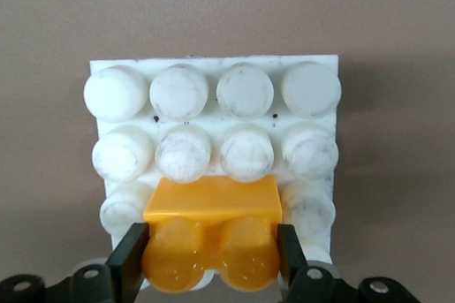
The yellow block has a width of 5cm.
